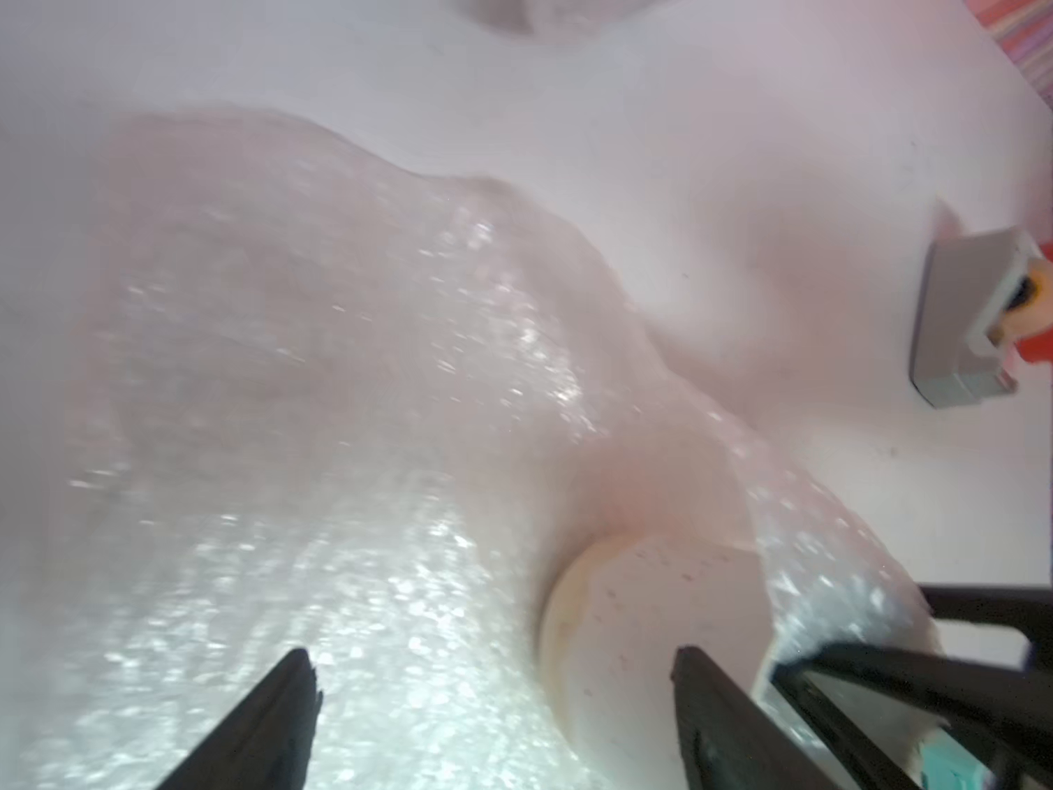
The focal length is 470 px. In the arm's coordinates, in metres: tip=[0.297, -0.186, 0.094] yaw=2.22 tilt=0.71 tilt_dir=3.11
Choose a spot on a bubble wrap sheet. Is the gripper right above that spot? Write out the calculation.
Bubble wrap sheet: at (379, 406)
Going straight down, the gripper lands at: (383, 579)
Offset right in the picture ≈ -0.003 m
Offset up in the picture ≈ 0.057 m
Picture right, in the arm's axes = (cos(yaw), sin(yaw)) = (cos(2.22), sin(2.22)) = (-0.605, 0.797)
Picture up, in the arm's axes = (-sin(yaw), cos(yaw)) = (-0.797, -0.605)
Move = offset right × picture right + offset up × picture up = -0.003 × (-0.605, 0.797) + 0.057 × (-0.797, -0.605) = (-0.044, -0.037) m
Goal = tip + move = (0.297, -0.186) + (-0.044, -0.037) = (0.253, -0.223) m
Length of the move = √((-0.044)² + (-0.037)²) = 0.057 m
Lined up (within 0.02 m)? 0.057 ≥ 0.02, so no
